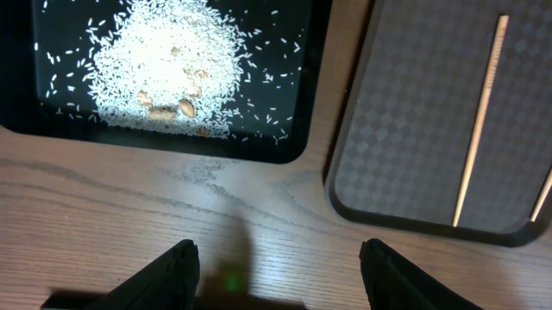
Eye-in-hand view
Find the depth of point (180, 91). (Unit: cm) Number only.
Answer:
27.5
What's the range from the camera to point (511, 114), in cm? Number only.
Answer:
32.0
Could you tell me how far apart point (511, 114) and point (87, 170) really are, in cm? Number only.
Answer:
47.4
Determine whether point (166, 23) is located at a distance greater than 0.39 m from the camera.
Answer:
no
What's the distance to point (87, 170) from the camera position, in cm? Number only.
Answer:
29.0
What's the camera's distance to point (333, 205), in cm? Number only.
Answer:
31.2
